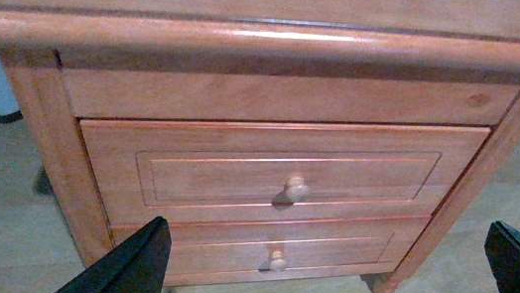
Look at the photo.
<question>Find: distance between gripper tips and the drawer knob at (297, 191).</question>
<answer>~10.8 in</answer>
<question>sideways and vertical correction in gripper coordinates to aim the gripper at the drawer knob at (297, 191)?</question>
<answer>left by 0.1 in; down by 5.9 in</answer>
